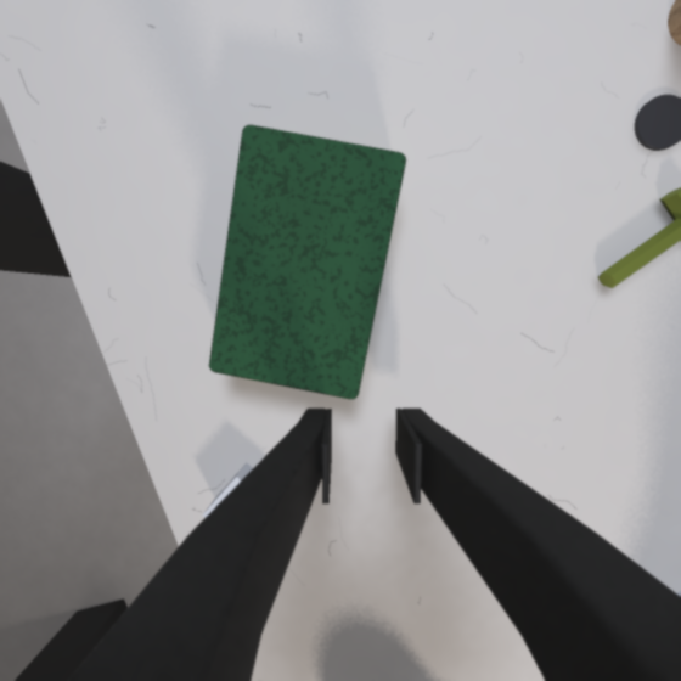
State whether the hex key at pixel [648, 246] appears left or right of the gripper. Answer: right
According to the camera on the gripper, do we move up or down to point at the surface at [630, 487]? Answer: down
Is the gripper to the left of the coin at pixel [659, 123] in the image? Reply YES or NO. Answer: YES
The sponge at pixel [304, 260] is the target. How far do I shift sideways and vertically to align? Answer: 2.5 centimetres to the left, 7.4 centimetres up
how much the gripper must go left-right, up-down and front-back for touching the surface at [130, 401]? Answer: 12.1 centimetres to the left, 0.6 centimetres up, 2.4 centimetres forward
Where's the surface at [366, 586] relative to you, gripper frame, all three ways? Answer: 0.4 centimetres to the right, 9.7 centimetres down, 1.9 centimetres forward
By how much, and which way, is the surface at [630, 487] off to the side of the gripper? Answer: 13.7 centimetres to the right
